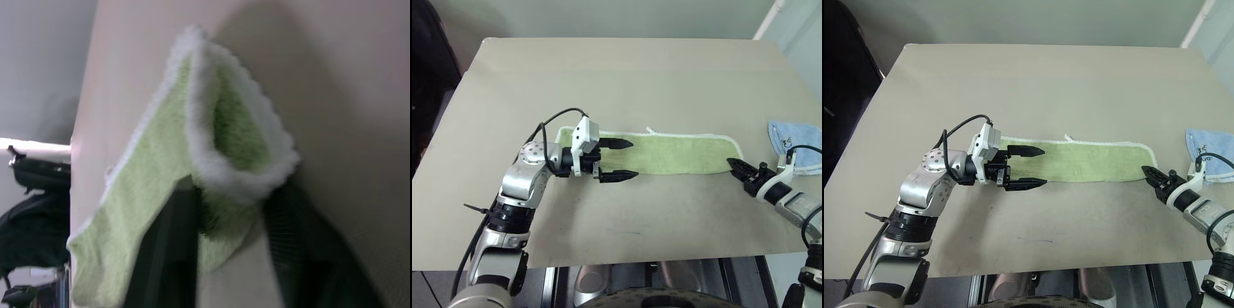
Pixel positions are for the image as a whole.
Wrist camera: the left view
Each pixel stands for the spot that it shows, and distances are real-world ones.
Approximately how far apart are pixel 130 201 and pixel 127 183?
1.5cm

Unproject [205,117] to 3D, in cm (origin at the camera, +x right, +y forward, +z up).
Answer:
(0.2, 9.4, 1.3)

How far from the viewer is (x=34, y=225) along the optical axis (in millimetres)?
878

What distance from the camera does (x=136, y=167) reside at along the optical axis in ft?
0.577

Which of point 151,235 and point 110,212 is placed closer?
point 151,235

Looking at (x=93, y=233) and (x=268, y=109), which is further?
(x=93, y=233)

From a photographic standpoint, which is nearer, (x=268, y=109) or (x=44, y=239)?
(x=268, y=109)

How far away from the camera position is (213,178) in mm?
75

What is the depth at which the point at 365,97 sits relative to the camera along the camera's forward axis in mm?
67

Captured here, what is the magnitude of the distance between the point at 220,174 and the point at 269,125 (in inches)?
0.96

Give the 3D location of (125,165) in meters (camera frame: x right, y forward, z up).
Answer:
(-0.058, 0.192, -0.008)

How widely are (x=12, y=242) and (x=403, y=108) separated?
1102mm

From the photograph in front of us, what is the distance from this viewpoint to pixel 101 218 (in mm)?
260

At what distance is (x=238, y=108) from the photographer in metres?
0.092

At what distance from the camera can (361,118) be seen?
67 mm

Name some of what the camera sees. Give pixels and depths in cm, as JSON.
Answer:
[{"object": "towel", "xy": [237, 128], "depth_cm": 9.1}]

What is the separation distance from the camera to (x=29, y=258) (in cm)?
87.0
